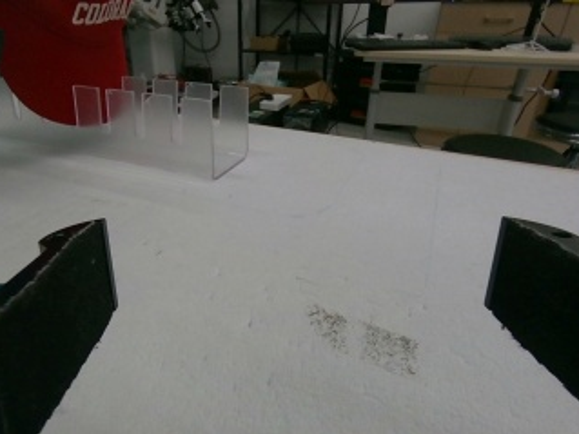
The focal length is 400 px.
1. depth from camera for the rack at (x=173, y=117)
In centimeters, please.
around 31.7 centimetres
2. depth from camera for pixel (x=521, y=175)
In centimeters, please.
around 37.2 centimetres
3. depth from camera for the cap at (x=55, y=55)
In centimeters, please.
around 33.5 centimetres
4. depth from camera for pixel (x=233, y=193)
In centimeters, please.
around 31.0 centimetres
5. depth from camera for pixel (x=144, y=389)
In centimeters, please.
around 15.0 centimetres
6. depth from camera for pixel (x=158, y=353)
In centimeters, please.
around 16.6 centimetres
